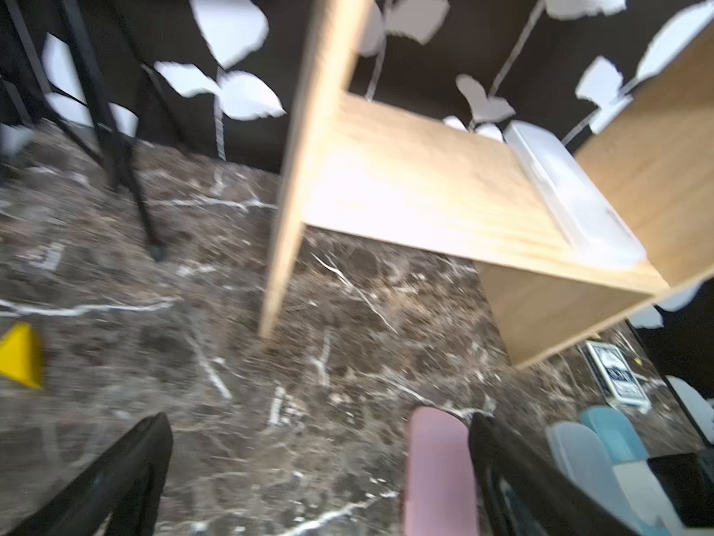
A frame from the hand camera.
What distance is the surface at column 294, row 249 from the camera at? 24.8 cm.
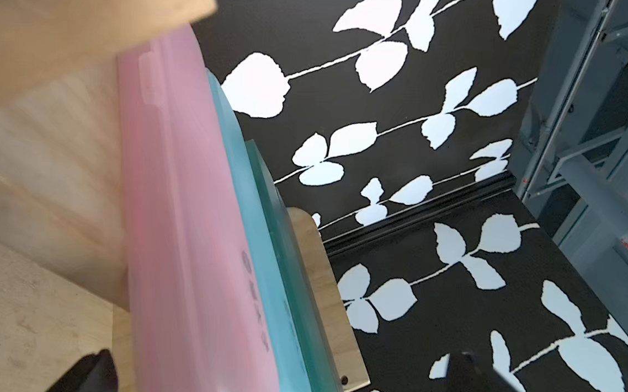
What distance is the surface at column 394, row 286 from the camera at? 84.0 cm.
